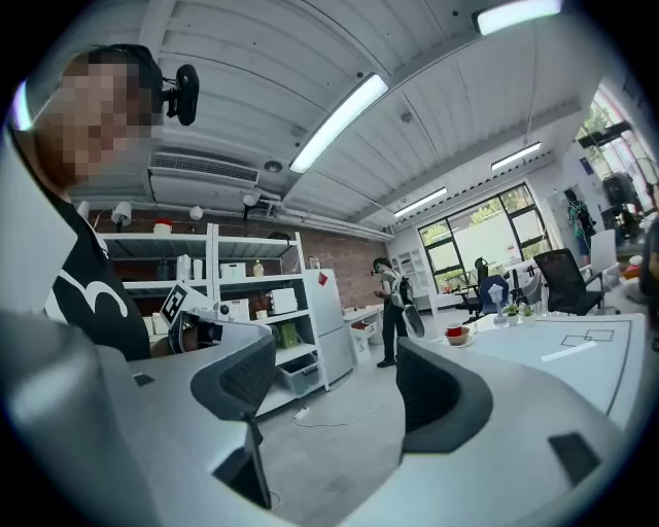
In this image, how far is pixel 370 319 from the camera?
9.308ft

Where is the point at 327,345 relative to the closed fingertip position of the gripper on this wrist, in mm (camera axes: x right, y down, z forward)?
(-18, 970, 1724)

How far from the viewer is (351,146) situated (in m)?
1.769

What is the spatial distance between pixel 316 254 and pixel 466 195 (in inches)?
168.30

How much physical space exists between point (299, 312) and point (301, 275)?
0.430 meters

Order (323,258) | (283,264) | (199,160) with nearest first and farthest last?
(199,160) → (283,264) → (323,258)

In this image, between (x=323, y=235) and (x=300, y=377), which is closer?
(x=300, y=377)

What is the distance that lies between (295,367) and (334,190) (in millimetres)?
2772

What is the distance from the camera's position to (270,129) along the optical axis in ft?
4.316

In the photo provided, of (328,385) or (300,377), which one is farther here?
(328,385)

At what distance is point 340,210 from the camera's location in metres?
3.361

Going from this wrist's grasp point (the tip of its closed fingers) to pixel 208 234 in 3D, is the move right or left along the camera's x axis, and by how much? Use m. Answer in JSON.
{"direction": "left", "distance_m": 1.147}

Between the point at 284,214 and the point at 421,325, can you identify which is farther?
the point at 284,214

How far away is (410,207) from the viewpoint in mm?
2958

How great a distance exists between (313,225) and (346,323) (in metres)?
1.814

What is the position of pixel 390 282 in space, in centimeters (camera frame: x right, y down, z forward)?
(79.7, 24.4, 196.1)

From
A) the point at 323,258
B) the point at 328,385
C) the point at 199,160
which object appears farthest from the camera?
the point at 323,258

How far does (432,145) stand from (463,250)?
311.3 cm

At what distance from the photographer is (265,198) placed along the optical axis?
2069 mm

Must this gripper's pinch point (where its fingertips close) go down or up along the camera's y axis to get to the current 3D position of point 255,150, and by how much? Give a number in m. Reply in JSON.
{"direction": "up", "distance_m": 1.340}

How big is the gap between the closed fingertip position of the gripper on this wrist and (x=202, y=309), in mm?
199

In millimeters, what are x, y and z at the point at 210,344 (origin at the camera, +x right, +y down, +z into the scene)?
(-149, 101, 154)

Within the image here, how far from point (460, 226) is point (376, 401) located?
4685mm

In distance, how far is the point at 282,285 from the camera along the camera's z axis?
214.6 cm

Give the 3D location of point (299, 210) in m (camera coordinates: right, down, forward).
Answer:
(-0.612, -1.063, 2.974)

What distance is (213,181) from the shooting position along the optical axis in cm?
148.6

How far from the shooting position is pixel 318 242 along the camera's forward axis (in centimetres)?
310.4
